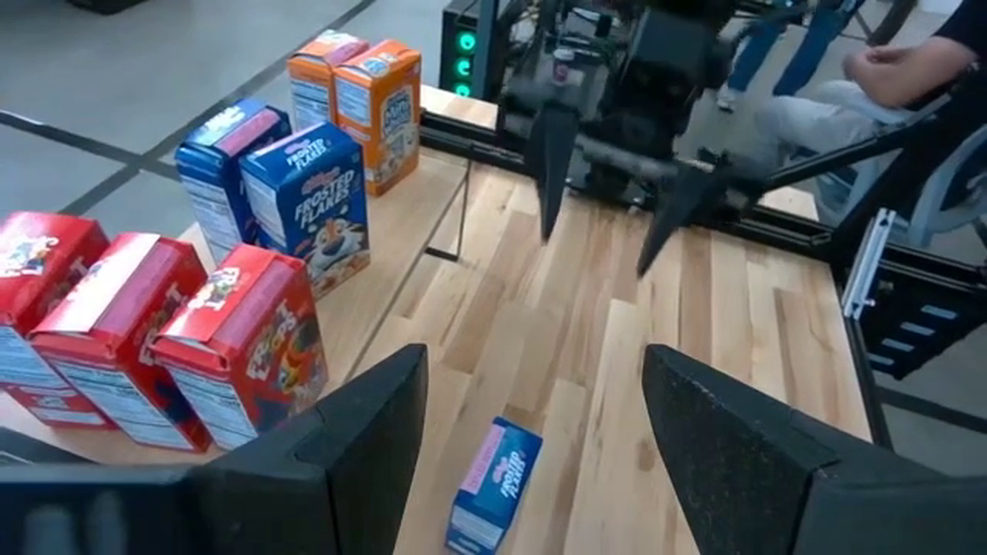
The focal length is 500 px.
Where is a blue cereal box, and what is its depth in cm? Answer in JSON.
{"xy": [488, 498], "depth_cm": 34.4}
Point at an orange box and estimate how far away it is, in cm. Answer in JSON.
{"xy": [333, 47], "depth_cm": 43.3}
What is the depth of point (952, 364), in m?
1.79
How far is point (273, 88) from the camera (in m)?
2.47
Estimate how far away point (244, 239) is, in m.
0.37
